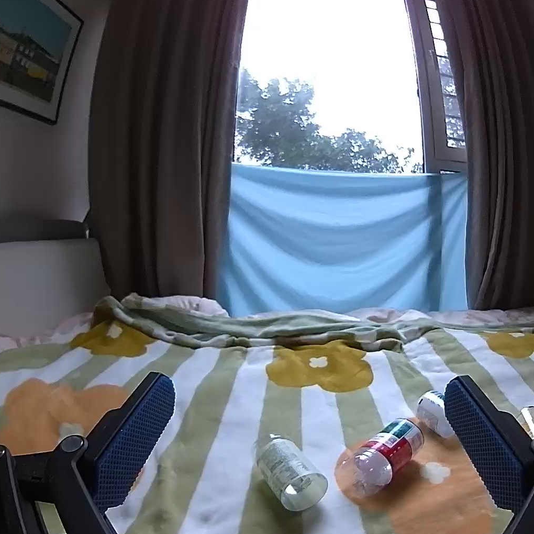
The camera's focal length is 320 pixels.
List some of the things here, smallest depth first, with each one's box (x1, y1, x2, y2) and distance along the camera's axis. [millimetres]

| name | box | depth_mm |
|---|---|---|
| clear plastic bottle | [254, 434, 328, 511] | 315 |
| bottle with red label | [351, 418, 424, 495] | 351 |
| white pillow | [143, 295, 229, 317] | 931 |
| light blue cloth | [218, 164, 468, 316] | 1298 |

